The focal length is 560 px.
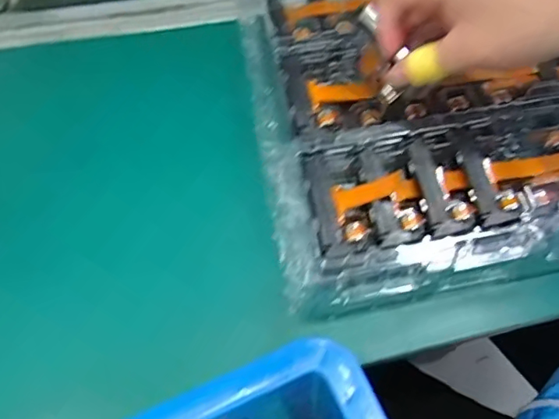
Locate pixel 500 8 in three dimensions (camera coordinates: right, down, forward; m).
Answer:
(0.124, -0.114, 0.296)

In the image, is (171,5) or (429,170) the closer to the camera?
(429,170)

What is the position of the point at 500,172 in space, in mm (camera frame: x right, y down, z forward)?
(145, -24, 348)

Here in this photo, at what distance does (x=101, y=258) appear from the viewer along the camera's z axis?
1.824 feet

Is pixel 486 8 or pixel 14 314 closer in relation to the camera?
pixel 486 8

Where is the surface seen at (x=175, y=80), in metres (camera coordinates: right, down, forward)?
(-0.088, -0.112, 0.498)

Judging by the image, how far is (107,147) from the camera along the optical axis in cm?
52.9

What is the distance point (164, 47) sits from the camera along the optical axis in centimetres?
48.3

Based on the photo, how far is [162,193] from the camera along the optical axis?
0.55 metres

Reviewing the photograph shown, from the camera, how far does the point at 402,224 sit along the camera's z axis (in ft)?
1.08

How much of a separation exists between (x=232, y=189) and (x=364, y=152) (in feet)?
0.70

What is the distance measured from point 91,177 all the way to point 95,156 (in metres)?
0.02

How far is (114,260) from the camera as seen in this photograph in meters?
0.56

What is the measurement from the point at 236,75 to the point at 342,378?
0.28m

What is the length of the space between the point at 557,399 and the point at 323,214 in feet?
0.93

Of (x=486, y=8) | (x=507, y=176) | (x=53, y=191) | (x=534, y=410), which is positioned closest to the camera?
(x=486, y=8)

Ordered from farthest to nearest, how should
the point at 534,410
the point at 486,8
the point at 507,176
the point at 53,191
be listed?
the point at 53,191 > the point at 534,410 > the point at 507,176 > the point at 486,8

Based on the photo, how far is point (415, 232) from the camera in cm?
32.7

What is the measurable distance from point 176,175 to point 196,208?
37mm

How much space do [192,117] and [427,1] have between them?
25.9cm

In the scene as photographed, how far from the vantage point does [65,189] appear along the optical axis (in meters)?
0.54

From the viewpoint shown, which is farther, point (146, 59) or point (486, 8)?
point (146, 59)

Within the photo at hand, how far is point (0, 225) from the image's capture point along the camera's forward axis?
20.85 inches
